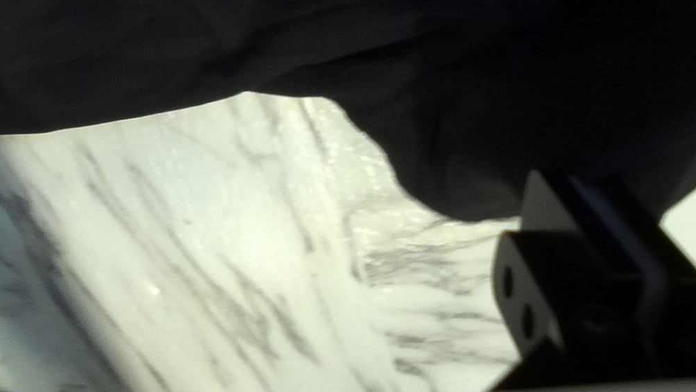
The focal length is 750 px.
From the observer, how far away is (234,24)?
0.33 meters

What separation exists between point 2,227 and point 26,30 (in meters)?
0.20

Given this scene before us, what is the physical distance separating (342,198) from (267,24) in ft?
0.32

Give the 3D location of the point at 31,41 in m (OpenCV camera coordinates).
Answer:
(-0.166, -0.081, 0.390)

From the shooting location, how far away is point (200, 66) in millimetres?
350

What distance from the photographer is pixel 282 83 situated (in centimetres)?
33.4

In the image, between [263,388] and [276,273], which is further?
[263,388]

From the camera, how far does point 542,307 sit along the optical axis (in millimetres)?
126

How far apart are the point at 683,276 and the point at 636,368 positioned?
23 millimetres

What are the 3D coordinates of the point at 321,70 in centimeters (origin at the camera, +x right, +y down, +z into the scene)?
(-1.1, -5.1, 31.6)

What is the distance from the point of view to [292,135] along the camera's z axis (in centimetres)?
37.2

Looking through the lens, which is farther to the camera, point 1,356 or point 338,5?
point 1,356

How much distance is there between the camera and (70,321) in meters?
0.57

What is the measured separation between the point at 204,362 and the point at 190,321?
0.120 feet

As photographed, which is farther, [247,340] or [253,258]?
[247,340]

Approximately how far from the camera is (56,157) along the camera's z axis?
464mm

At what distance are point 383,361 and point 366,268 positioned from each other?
64 millimetres

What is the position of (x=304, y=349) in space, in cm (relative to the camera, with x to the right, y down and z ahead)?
(-2.6, 9.2, 45.7)

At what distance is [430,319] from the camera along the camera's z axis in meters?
0.40

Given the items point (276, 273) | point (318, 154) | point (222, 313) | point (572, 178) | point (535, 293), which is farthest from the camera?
point (222, 313)

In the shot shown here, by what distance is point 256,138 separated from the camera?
38.3cm

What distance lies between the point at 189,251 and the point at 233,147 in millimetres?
94

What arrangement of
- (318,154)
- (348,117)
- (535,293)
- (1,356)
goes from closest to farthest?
(535,293) → (348,117) → (318,154) → (1,356)
